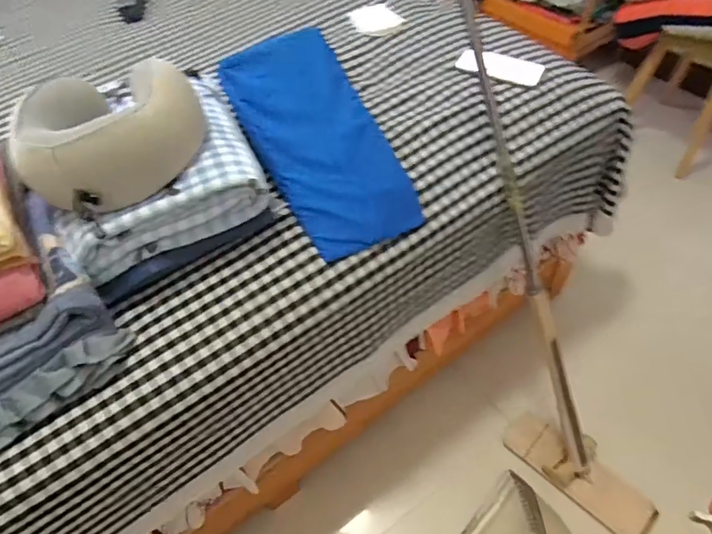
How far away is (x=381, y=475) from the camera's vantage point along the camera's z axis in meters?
1.258

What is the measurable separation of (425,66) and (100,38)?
0.829 metres

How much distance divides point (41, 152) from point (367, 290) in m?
0.500

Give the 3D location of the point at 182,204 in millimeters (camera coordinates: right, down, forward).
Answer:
(-248, -89, 726)

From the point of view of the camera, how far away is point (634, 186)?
6.617 ft

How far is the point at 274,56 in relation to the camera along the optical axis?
859 mm

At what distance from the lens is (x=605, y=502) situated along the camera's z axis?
119.9 cm

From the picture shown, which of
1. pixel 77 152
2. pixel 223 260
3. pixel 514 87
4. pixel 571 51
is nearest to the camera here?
pixel 77 152

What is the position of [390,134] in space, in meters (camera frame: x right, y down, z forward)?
(0.065, -0.249, 0.957)

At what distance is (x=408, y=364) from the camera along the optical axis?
1.099 metres

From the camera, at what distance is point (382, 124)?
3.217ft

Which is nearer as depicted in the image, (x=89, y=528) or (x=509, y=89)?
(x=89, y=528)

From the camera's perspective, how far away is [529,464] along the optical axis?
4.261ft

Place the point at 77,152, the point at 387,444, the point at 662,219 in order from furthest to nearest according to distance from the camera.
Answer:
the point at 662,219 → the point at 387,444 → the point at 77,152

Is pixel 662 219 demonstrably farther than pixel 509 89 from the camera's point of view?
Yes

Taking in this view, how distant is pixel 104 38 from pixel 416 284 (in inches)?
40.21

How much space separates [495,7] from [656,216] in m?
1.162

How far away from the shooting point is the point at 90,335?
0.715 m

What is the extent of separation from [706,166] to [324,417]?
166.5 cm

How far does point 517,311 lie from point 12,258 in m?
1.067

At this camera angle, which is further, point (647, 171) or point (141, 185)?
point (647, 171)

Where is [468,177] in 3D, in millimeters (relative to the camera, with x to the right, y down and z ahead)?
(205, -164, 924)

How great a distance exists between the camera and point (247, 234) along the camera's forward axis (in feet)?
2.892
